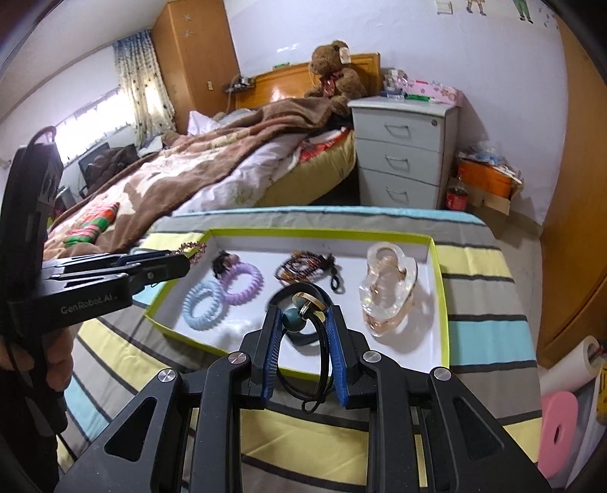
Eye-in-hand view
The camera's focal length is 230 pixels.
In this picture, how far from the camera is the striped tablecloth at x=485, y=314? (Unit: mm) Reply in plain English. The camera is separated from the striped tablecloth at x=485, y=314 by 168 mm.
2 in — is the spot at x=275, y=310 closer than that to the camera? No.
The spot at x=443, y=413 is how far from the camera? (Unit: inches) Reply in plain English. Measured from the camera, the spot at x=443, y=413 is 1.8 in away.
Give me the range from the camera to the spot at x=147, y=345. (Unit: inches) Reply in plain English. From the lens, the spot at x=147, y=345 is about 8.2 in away.
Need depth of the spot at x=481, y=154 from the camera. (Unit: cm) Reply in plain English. The depth of the spot at x=481, y=154 is 79.6 cm.
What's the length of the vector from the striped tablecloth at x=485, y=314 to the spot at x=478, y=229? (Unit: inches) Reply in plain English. The vector from the striped tablecloth at x=485, y=314 to the spot at x=478, y=229 has a length of 5.6 in.
